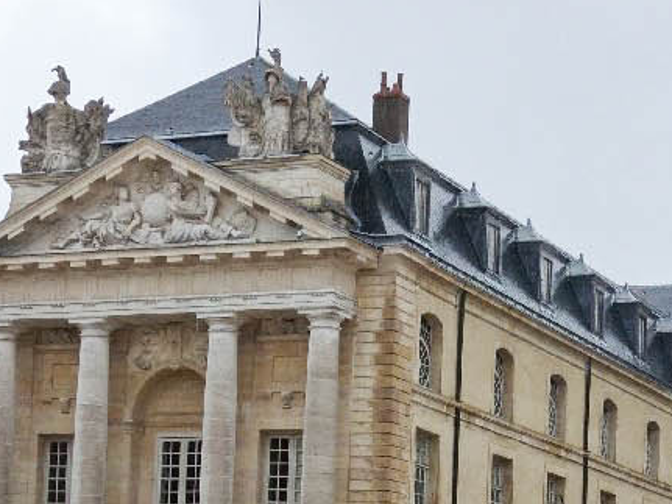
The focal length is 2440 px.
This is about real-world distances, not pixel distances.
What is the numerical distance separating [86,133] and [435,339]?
846 centimetres

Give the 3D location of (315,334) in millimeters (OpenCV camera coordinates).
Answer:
(-386, 1605, 47558)

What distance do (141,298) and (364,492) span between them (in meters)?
6.38

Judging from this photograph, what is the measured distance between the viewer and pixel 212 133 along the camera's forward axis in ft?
167

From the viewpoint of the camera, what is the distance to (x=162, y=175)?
163 feet

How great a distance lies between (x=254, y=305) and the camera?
48.6 m

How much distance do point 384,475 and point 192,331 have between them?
18.1 feet

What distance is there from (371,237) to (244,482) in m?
5.64

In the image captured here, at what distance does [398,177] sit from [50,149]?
733 centimetres

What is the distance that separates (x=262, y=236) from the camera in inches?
1907

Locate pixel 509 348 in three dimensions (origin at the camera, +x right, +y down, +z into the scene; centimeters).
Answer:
(378, 211, 5333)

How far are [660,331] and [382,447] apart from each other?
60.9 ft

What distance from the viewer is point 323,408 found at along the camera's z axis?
47340 mm

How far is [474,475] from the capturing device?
51014 mm

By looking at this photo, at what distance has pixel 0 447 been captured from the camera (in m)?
51.4

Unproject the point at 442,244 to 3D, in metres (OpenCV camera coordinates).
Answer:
(2.22, -0.17, 51.25)

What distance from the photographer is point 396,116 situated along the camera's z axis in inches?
2221

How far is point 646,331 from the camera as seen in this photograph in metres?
63.1
